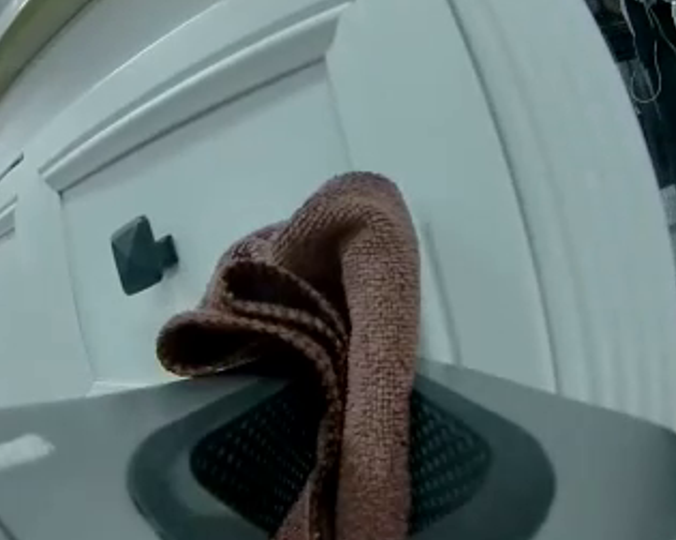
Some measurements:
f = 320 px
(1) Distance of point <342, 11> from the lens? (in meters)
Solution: Approximately 0.096 meters.
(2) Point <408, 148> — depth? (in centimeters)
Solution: Approximately 10.2 centimeters.
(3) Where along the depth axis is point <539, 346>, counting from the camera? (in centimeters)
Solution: Approximately 9.9 centimeters.
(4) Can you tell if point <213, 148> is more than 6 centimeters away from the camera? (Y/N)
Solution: Y.
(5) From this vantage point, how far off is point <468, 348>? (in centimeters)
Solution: Approximately 10.7 centimeters.
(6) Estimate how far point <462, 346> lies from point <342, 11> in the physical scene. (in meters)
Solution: Approximately 0.130 meters.
